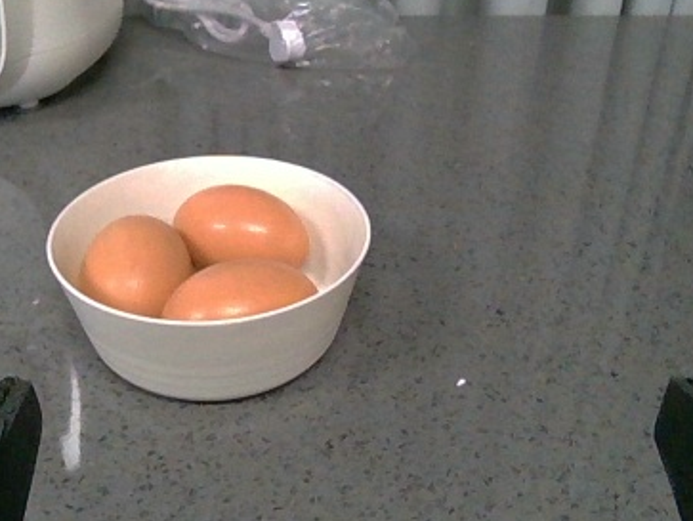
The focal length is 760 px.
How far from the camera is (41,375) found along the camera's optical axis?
273mm

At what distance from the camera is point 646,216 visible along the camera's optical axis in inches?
15.42

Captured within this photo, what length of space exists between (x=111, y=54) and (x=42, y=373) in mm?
387

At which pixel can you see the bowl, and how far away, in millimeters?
[209, 273], 257 millimeters

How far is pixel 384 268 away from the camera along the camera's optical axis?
344 mm

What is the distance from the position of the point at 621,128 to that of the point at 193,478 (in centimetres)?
36.5

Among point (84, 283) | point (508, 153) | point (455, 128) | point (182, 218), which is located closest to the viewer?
point (84, 283)

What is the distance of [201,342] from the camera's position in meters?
0.234

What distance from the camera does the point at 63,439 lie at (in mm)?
247

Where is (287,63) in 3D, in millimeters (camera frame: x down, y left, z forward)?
(-150, 45, 571)

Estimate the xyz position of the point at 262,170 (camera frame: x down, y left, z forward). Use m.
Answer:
(-0.038, 0.036, 0.320)

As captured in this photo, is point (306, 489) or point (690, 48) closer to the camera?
point (306, 489)

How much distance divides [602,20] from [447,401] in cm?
54.2

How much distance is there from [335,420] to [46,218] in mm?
196

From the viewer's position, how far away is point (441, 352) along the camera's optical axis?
0.296 meters

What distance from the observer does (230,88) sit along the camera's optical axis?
531 millimetres

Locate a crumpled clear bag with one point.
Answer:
[262,8]

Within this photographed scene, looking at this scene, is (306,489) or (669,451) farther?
(306,489)

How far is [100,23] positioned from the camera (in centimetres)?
50.1
